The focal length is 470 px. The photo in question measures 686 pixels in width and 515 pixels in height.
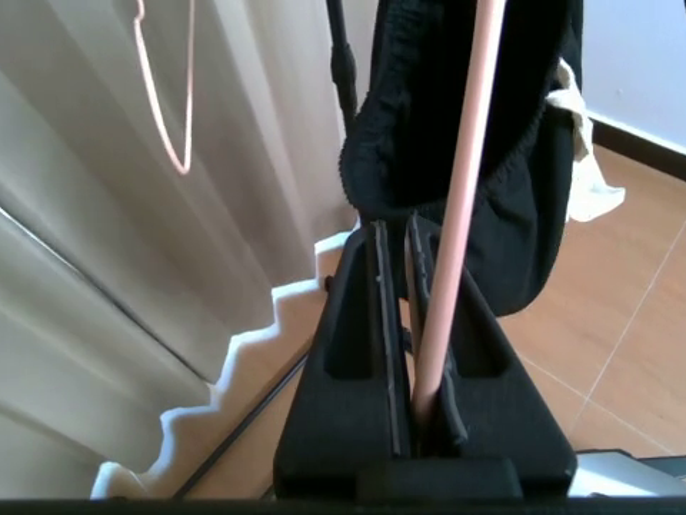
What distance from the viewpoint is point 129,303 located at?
0.878 metres

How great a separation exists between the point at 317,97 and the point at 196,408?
0.845 metres

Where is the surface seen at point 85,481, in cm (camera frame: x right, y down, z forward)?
(-59.4, 51.6, 109.7)

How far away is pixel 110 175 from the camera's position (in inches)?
30.26

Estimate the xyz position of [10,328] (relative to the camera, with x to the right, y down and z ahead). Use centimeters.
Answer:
(-52.8, 11.2, 76.1)

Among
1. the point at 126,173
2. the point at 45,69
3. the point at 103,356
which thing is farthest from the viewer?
the point at 103,356

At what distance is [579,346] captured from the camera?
1.186m

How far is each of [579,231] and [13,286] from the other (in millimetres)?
1376

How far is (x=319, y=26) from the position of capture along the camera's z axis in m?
0.926

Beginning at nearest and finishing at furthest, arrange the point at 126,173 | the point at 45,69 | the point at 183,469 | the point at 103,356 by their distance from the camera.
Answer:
the point at 45,69
the point at 126,173
the point at 103,356
the point at 183,469

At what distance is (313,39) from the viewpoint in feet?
3.069

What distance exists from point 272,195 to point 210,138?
0.713 ft

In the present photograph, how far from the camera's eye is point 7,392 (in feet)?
2.548

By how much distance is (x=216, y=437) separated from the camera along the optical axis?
1209 millimetres

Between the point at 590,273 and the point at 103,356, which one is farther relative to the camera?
the point at 590,273

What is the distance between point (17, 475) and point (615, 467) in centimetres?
111.0

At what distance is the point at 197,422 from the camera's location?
1.238 meters

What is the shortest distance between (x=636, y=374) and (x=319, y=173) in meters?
0.940

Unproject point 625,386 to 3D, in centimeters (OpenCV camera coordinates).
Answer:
(68.9, 31.6, 111.6)

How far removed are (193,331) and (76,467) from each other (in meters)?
0.384

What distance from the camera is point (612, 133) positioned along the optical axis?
4.917ft

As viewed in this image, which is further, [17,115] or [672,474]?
[672,474]

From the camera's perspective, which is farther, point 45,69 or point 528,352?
point 528,352
